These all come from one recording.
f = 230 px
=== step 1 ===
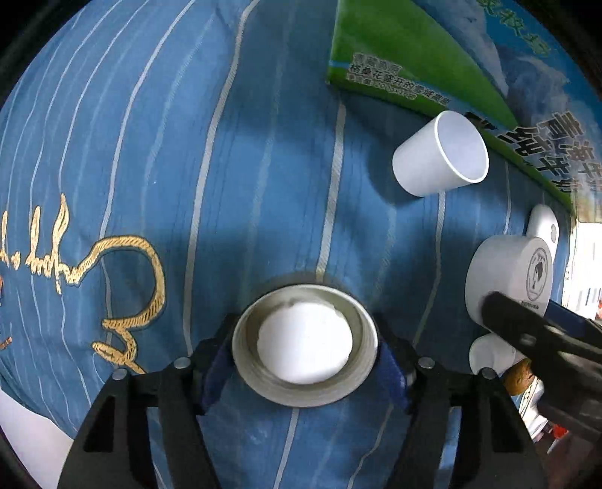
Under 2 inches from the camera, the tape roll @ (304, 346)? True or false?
False
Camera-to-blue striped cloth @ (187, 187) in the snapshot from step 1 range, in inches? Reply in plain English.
The blue striped cloth @ (187, 187) in the snapshot from step 1 sits 4.2 inches from the camera.
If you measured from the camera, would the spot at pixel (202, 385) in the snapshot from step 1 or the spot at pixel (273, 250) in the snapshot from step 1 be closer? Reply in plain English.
The spot at pixel (202, 385) in the snapshot from step 1 and the spot at pixel (273, 250) in the snapshot from step 1 differ in depth, and the closer of them is the spot at pixel (202, 385) in the snapshot from step 1.
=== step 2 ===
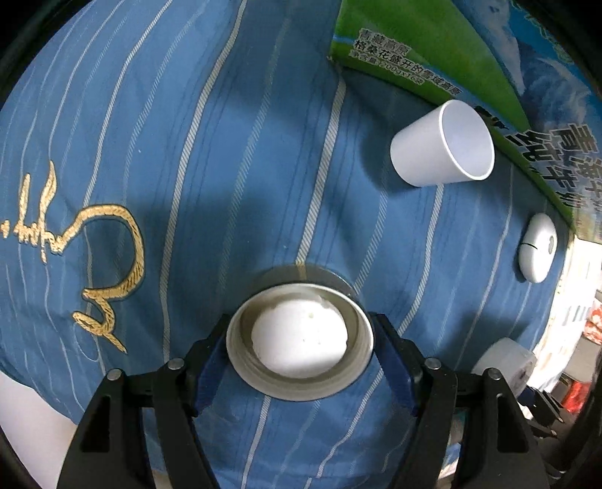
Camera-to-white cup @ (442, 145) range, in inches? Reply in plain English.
The distance between the lens and the white cup @ (442, 145) is 2.5 inches.
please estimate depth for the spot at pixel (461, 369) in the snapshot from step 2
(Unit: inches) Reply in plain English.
The spot at pixel (461, 369) in the snapshot from step 2 lies at roughly 5.0 inches from the camera.
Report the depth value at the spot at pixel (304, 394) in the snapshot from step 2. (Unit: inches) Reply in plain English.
The spot at pixel (304, 394) in the snapshot from step 2 is at a depth of 3.9 inches.
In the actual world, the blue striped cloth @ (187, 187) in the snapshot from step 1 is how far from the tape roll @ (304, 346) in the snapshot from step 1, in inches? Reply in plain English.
The segment joining the blue striped cloth @ (187, 187) in the snapshot from step 1 and the tape roll @ (304, 346) in the snapshot from step 1 has a length of 3.9 inches.
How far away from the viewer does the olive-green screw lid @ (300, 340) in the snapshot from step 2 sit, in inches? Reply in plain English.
Measured from the camera, the olive-green screw lid @ (300, 340) in the snapshot from step 2 is 3.8 inches away.
